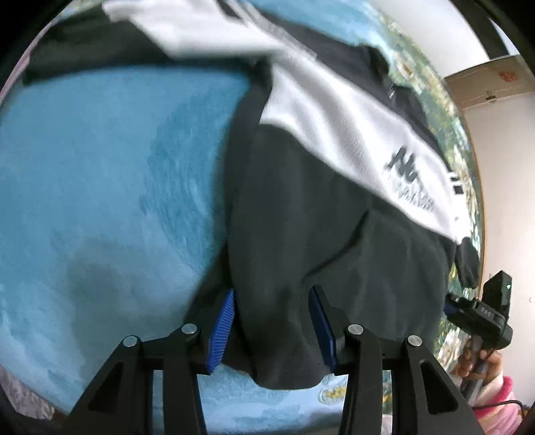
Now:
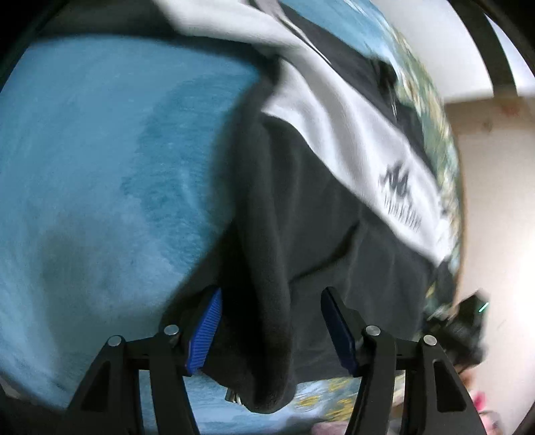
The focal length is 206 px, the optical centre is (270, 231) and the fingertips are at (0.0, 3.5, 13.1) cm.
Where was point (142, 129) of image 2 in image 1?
[150, 151]
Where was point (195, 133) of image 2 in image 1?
[199, 147]
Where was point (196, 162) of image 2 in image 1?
[203, 174]
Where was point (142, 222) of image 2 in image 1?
[160, 234]
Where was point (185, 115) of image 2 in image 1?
[187, 132]
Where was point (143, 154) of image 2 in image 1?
[154, 173]
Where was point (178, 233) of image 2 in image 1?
[195, 241]
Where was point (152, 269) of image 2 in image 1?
[174, 275]
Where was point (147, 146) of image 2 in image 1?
[156, 165]
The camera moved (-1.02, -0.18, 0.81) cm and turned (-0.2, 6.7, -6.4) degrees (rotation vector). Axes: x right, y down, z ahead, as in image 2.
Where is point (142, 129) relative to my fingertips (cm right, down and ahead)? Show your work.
In image 1: (150, 151)
Lens distortion: too large to triangulate
Depth: about 11.2 cm
Right of the camera: about -9.1 cm
Down from the camera: about -7.2 cm
Offset = (right, down, depth) - fingertips = (-9.1, -7.2, 11.2) - (0.0, 3.5, 13.1) = (-9.1, -10.7, -1.9) cm
Between the fingers? no
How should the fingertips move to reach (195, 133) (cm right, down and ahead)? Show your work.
In image 1: (199, 147)
Lens distortion: too large to triangulate
Depth: about 12.9 cm
Right of the camera: about -5.4 cm
Down from the camera: about -7.1 cm
Offset = (right, down, depth) - fingertips = (-5.4, -7.1, 12.9) - (0.0, 3.5, 13.1) = (-5.4, -10.6, -0.2) cm
Between the fingers? no
